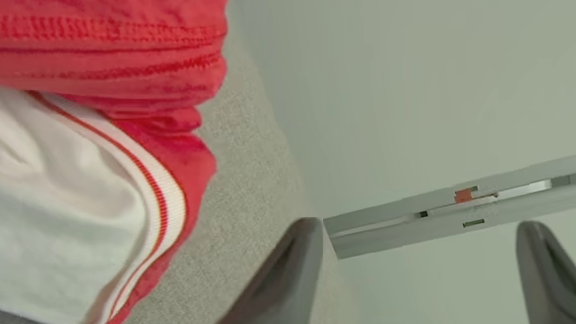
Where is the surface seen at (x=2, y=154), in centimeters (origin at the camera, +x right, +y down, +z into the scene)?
(-8.1, -0.2, 16.3)

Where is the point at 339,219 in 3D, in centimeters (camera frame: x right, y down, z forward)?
(8.6, 9.6, 81.4)

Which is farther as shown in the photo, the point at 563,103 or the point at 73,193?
the point at 563,103

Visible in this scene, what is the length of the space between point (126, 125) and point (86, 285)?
0.190 feet

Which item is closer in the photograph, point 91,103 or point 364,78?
point 91,103

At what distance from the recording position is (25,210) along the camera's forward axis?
157 millimetres

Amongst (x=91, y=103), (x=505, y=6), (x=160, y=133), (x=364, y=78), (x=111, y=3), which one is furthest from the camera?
(x=364, y=78)

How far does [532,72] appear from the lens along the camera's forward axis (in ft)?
2.128

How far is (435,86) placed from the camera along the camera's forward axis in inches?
27.53

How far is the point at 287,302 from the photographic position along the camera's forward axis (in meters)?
0.083

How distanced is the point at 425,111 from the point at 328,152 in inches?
6.59

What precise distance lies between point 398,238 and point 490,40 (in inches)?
13.55

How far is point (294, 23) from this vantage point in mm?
738

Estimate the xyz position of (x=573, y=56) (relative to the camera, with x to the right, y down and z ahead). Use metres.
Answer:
(0.395, -0.152, 0.626)

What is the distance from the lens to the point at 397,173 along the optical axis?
758 millimetres

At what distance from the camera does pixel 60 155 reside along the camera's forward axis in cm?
17.2

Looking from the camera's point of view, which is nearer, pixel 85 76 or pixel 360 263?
pixel 85 76

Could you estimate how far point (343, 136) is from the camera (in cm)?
76.7

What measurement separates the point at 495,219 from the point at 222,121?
543 mm

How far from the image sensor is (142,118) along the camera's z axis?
0.640 ft

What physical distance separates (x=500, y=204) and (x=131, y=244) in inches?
26.33

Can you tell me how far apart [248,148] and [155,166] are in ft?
0.604

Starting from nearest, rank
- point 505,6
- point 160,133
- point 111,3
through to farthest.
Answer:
point 111,3
point 160,133
point 505,6
